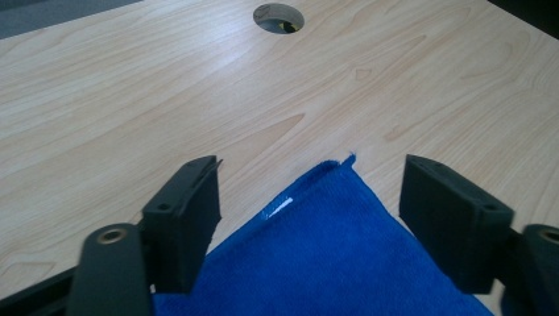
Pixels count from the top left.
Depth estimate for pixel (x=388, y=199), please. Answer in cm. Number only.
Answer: 18.4
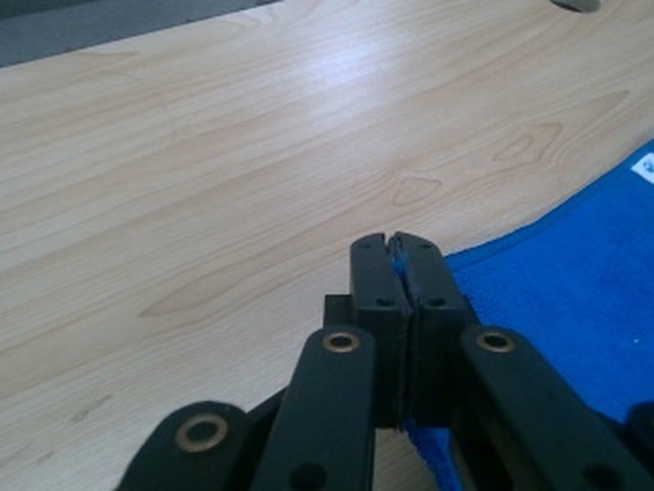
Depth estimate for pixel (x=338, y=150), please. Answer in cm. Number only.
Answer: 24.0
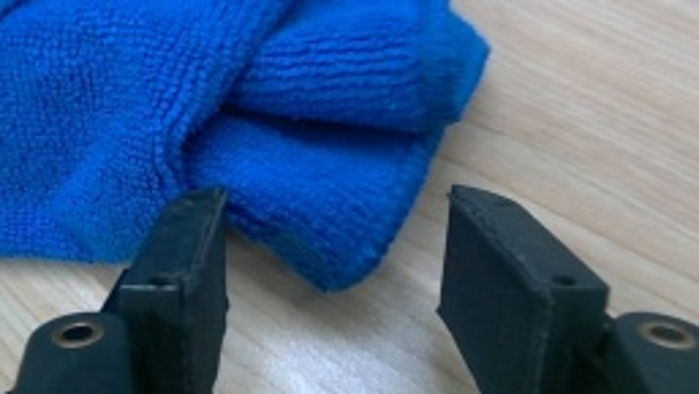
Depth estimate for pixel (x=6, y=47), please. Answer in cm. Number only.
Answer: 11.8
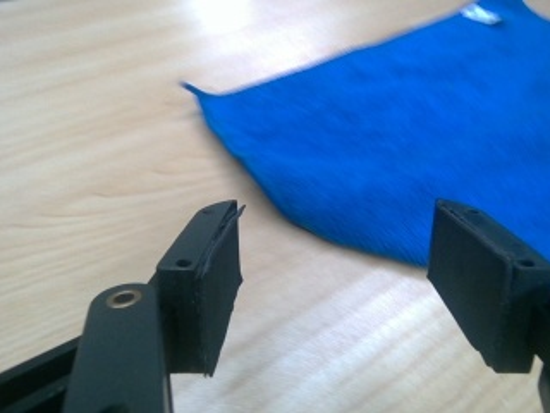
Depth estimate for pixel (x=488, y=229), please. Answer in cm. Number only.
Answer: 7.9
